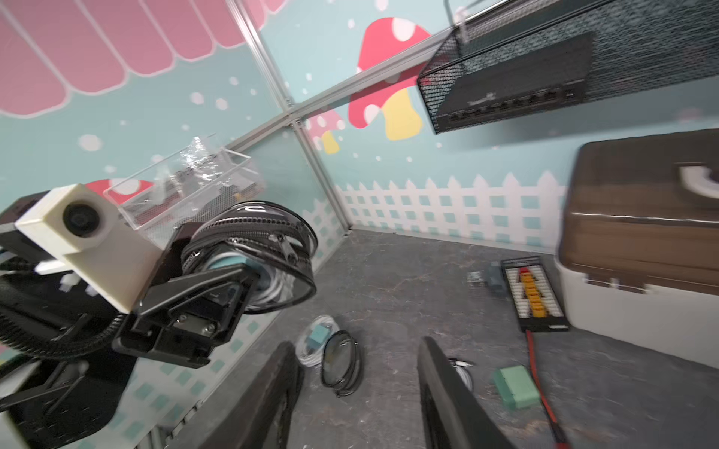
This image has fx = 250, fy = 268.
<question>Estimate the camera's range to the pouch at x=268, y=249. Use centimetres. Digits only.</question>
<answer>15.3</answer>
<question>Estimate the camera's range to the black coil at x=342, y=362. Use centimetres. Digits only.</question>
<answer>51.7</answer>
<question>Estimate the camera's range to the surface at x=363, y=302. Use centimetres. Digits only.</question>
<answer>62.4</answer>
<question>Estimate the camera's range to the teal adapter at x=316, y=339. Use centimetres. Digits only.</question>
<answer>55.2</answer>
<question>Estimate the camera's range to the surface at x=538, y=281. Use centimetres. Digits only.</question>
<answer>45.3</answer>
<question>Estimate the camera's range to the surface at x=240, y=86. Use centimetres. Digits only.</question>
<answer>70.1</answer>
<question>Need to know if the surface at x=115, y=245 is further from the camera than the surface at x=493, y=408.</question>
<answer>no</answer>
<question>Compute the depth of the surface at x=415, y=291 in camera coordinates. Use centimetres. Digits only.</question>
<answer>58.1</answer>
